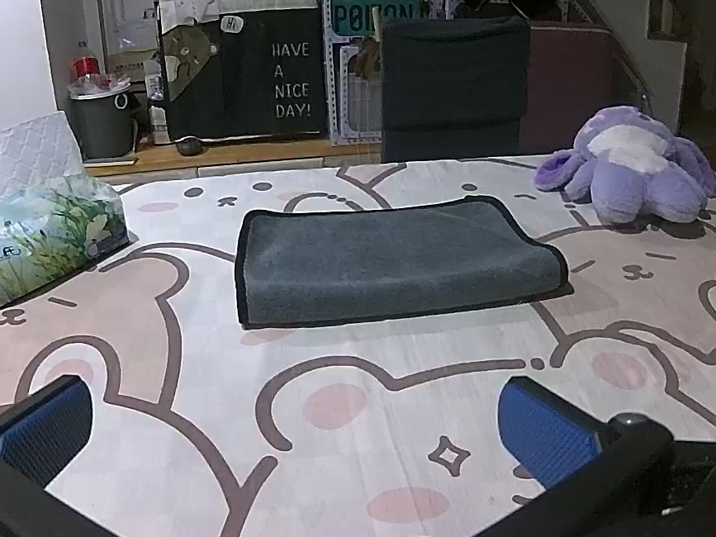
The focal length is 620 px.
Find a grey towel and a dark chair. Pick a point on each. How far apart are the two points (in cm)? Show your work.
Grey towel: pixel (400, 263), depth ≈ 57.2 cm
Dark chair: pixel (454, 90), depth ≈ 138.5 cm
Difference across the image ≈ 46.1 cm
Depth difference = 138.5 - 57.2 = 81.3 cm
Distance = √(difference across the image² + depth difference²) = √(46.1² + 81.3²) = 93.5 cm
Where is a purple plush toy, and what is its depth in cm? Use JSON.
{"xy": [632, 173], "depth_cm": 61.6}
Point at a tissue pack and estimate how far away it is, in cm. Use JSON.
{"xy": [41, 230], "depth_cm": 56.1}
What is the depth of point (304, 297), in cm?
51.0
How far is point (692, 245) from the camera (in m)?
0.582
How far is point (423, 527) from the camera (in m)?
0.327
